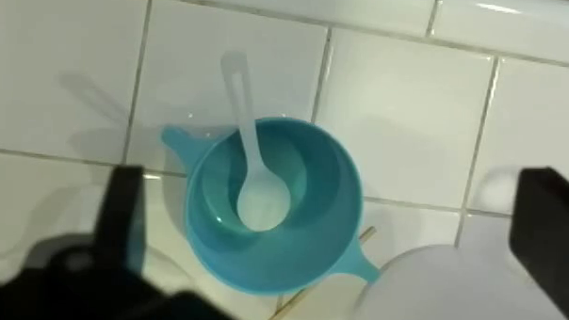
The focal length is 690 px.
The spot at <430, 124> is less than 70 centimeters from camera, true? Yes
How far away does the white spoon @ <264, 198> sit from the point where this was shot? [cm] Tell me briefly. From where the picture was taken, the white spoon @ <264, 198> is about 41.2 centimeters away.
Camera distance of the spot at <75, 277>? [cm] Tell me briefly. The range from the camera to the spot at <75, 277> is 10.9 centimeters.
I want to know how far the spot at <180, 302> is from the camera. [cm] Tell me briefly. The distance from the camera to the spot at <180, 302> is 9.7 centimeters.
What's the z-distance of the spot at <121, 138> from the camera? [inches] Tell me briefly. The spot at <121, 138> appears at a camera distance of 15.9 inches.
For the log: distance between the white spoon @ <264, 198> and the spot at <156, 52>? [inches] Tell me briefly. Going straight from the white spoon @ <264, 198> to the spot at <156, 52> covers 4.2 inches.
